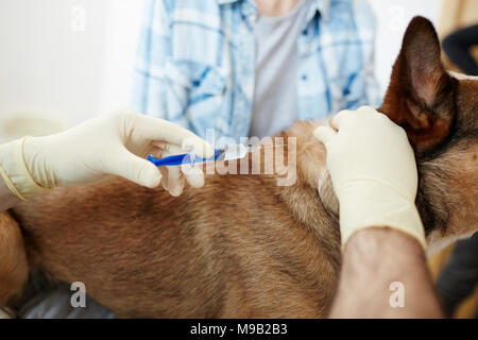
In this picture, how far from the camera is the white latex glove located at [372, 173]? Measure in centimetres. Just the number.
46.9
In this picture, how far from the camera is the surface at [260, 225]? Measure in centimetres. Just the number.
56.8
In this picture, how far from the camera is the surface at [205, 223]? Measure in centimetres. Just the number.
59.3
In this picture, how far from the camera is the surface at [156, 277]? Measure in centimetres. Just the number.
59.9
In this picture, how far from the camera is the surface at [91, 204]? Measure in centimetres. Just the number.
59.7
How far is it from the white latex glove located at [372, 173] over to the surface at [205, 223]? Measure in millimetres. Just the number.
216
